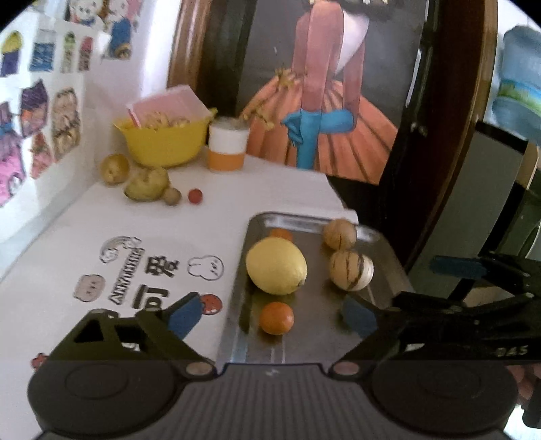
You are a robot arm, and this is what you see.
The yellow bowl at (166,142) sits 40.1 cm from the camera.
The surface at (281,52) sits 63.3 cm from the camera.
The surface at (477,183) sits 55.9 cm from the camera.
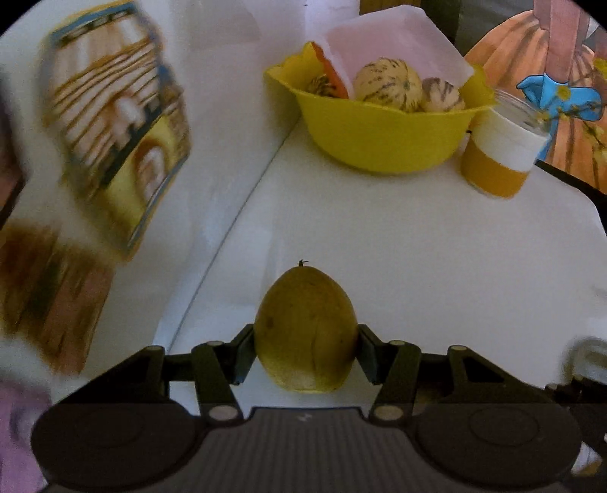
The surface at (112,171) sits 8.6 cm from the camera.
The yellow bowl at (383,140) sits 20.7 cm from the camera.
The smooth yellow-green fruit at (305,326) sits 12.0 cm from the camera.
